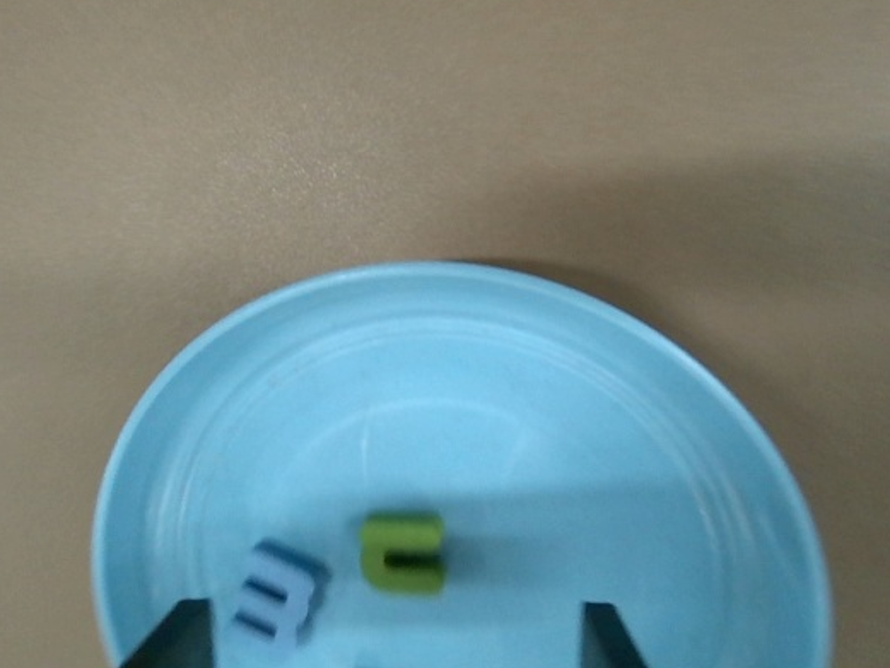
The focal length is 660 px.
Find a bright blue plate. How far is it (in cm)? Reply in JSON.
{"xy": [590, 468], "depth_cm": 18.3}
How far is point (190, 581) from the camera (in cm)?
20.9
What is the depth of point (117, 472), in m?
0.181
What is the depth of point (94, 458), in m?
0.213
